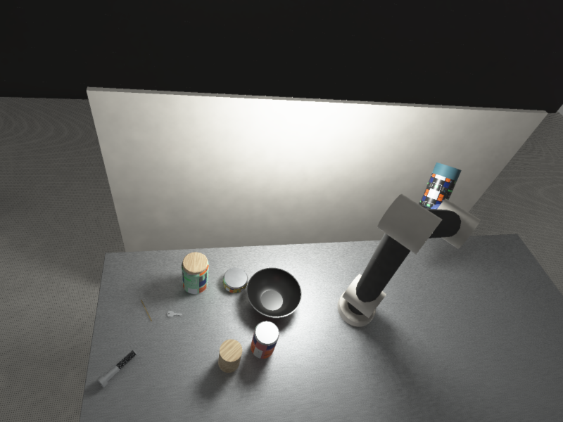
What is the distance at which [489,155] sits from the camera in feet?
5.593

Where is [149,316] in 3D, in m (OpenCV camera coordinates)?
(-0.414, 0.333, 1.168)

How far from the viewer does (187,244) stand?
5.936 feet

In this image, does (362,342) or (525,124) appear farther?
(525,124)

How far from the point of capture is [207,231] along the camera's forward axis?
69.24 inches

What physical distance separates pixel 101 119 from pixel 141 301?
0.610m

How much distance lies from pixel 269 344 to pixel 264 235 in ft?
2.769

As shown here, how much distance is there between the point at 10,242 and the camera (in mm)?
2238

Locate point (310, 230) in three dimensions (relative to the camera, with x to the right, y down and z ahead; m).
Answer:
(0.149, 0.099, 1.901)

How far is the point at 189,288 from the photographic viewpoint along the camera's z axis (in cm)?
121.6

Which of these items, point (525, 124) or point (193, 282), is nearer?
point (193, 282)

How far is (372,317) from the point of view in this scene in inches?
49.72

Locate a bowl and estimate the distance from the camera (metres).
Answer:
(274,292), 1.297 metres

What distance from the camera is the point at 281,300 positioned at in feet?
4.205

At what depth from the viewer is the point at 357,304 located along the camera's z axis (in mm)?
1204

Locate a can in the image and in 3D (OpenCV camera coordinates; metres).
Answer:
(264,340), at (-0.048, 0.371, 1.070)

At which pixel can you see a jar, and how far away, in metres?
[195, 273], 1.155 metres

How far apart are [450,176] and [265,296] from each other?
0.761 m

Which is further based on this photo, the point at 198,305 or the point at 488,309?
the point at 488,309

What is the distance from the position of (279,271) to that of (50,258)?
1.642m
